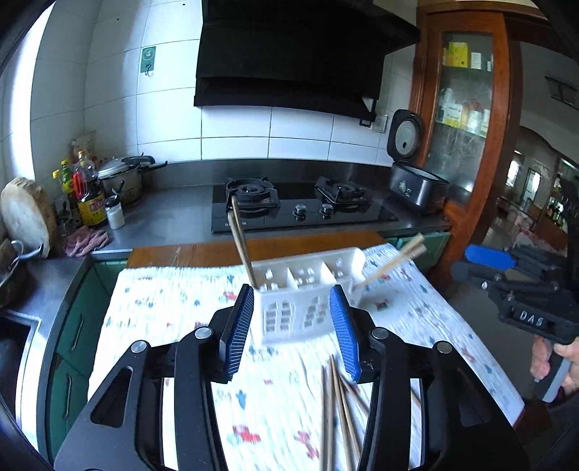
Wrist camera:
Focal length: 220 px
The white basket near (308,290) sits 11 inches from the camera.
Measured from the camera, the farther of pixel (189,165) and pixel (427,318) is pixel (189,165).
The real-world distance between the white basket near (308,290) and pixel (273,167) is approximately 35 inches.
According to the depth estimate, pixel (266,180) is 37 inches from the camera.
